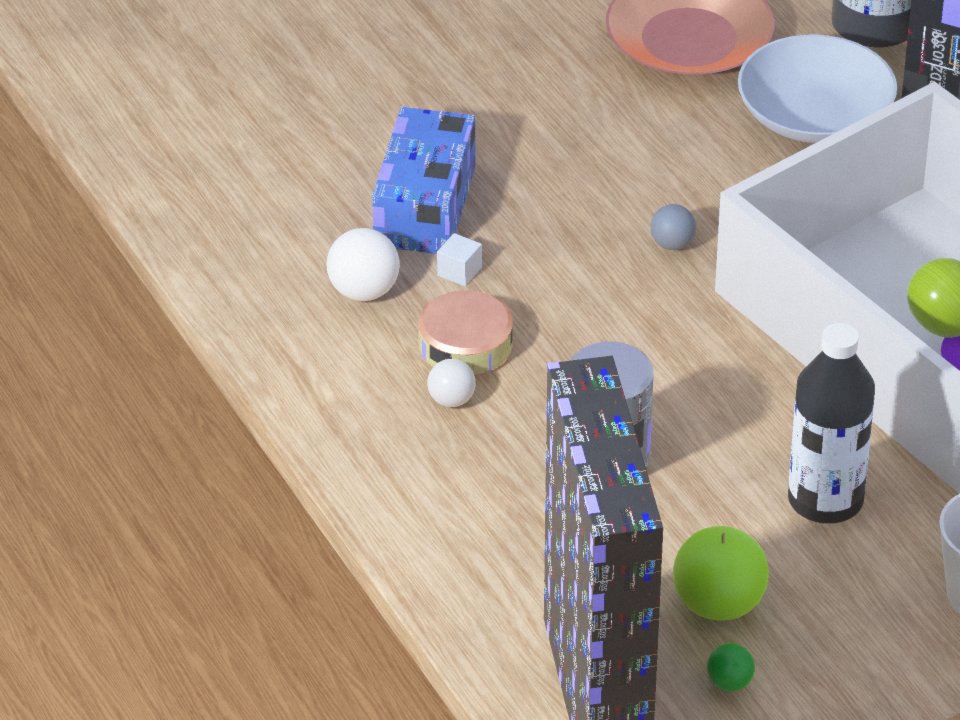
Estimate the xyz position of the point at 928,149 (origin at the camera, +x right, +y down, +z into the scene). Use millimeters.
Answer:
(422, -198, 3402)

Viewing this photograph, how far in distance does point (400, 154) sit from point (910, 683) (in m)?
0.743

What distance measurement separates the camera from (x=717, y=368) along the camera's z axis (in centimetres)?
325.9

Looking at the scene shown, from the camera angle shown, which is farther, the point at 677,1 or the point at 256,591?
the point at 256,591

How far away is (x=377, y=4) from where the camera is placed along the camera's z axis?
3649 mm

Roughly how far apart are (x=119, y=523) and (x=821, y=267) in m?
1.110

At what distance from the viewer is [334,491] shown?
3.147 meters

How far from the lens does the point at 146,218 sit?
11.190 feet

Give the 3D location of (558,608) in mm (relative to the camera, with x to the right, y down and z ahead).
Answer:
(64, 202, 2939)

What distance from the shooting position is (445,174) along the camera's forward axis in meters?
3.359

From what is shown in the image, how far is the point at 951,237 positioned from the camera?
3.384 metres

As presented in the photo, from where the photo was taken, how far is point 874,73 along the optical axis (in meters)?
3.527

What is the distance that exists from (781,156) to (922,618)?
607 millimetres

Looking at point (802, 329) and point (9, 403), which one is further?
point (9, 403)

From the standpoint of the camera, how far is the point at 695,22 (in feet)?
11.876

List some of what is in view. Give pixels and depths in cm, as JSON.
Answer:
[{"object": "block", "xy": [459, 259], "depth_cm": 332.2}, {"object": "box", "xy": [425, 178], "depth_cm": 335.4}]

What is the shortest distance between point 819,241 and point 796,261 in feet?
0.601

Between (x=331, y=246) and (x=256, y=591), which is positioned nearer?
(x=331, y=246)
